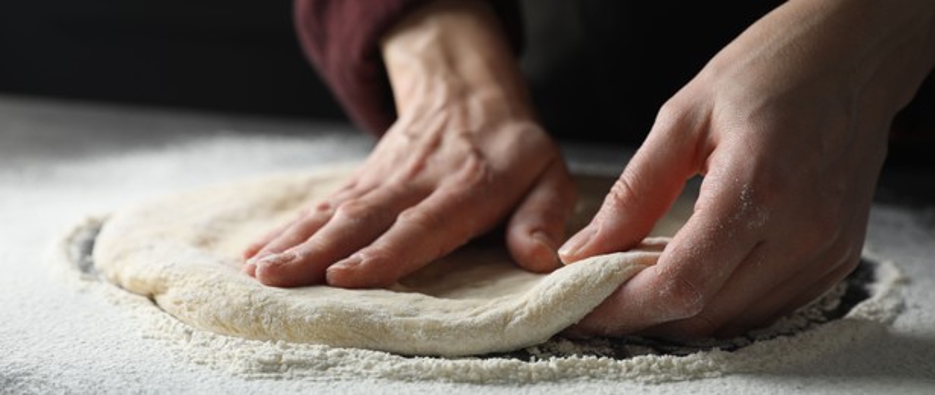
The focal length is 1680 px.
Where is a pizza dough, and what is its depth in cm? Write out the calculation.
Location: (344, 318)
Endpoints: (98, 249), (649, 263)
Apparent span = √((649 - 98)² + (263 - 249)²) = 551 px
True span ≈ 24.0 cm
Depth = focal length × true span / apparent span = 1680 × 24.0 / 551 = 73.2 cm
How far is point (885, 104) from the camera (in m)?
0.74
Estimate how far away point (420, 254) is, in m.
0.77
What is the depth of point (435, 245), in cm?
77.8
